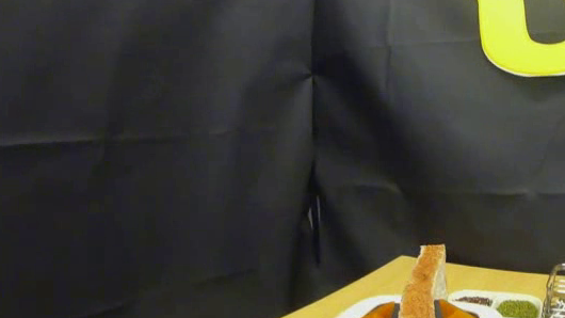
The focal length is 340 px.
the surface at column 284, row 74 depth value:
82.7 centimetres
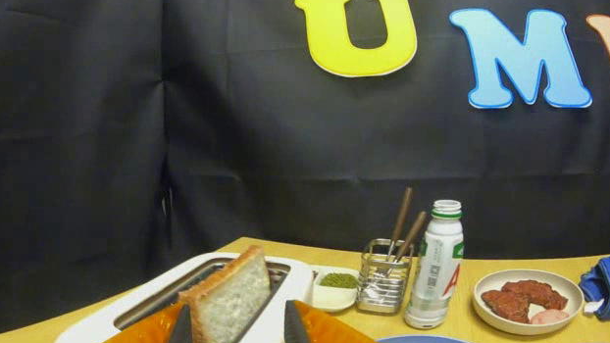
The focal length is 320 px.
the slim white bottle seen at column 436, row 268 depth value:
36.2 centimetres
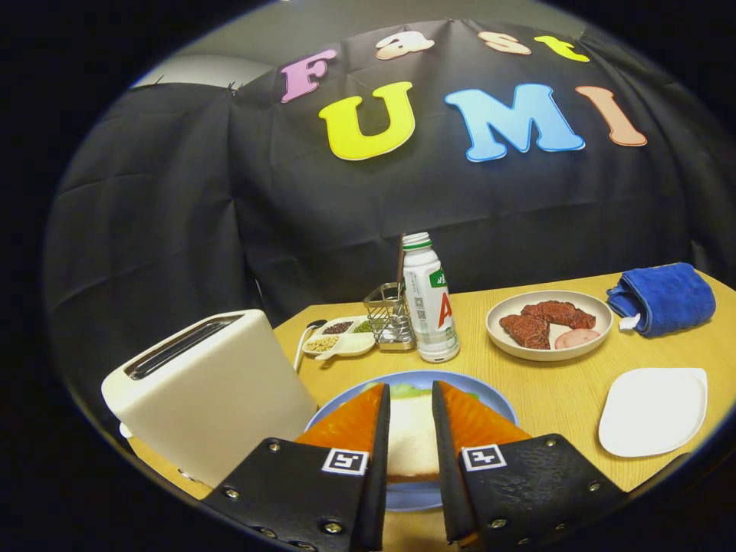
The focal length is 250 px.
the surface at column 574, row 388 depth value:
17.2 centimetres
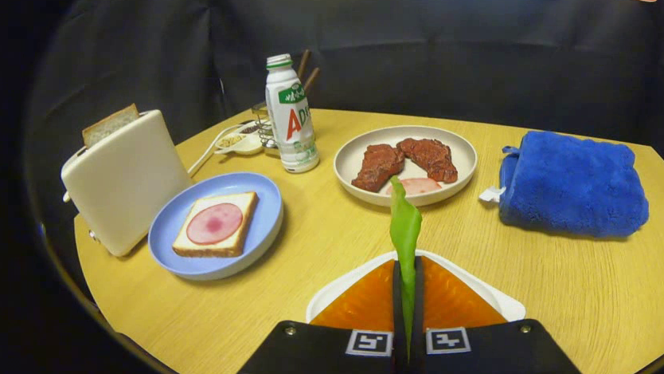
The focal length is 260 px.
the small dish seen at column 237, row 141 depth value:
54.2 centimetres
